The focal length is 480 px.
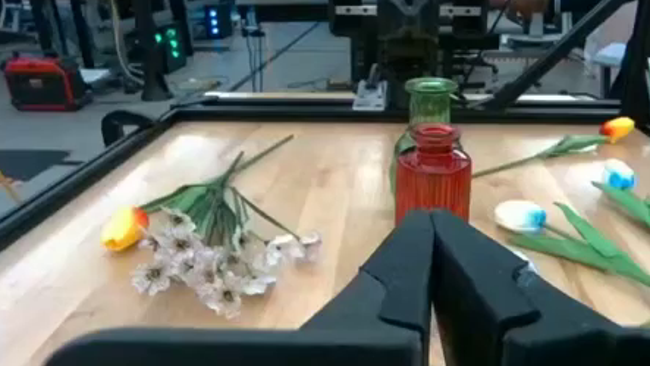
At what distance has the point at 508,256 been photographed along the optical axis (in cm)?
7.8

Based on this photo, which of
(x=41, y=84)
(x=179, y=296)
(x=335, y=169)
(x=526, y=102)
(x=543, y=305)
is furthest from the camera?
(x=41, y=84)

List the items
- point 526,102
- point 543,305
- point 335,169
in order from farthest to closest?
point 526,102 → point 335,169 → point 543,305

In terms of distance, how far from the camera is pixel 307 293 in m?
0.384

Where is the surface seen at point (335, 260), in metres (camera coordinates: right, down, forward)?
(0.010, 0.067, 0.421)

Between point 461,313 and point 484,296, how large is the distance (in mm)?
14

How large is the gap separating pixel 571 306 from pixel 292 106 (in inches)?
30.73

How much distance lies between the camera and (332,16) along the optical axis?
0.557 meters

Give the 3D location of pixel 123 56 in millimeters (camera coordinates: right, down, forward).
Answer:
(-1958, -1246, 4872)

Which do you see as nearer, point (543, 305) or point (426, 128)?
point (543, 305)

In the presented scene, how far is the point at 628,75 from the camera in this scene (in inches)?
26.78

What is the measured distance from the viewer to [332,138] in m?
0.705

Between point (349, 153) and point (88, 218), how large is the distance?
0.311m

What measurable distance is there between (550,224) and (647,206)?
0.330 feet

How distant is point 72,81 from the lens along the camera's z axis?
163.55 inches

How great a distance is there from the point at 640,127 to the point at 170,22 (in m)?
5.243

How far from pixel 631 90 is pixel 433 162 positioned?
0.565 m

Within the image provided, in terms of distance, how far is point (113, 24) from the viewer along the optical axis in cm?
472.3

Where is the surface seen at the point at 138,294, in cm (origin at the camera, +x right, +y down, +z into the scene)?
(-14.5, 8.7, 40.0)

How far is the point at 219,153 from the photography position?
667 millimetres

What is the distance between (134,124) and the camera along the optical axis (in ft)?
2.421

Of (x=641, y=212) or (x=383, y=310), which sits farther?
(x=641, y=212)
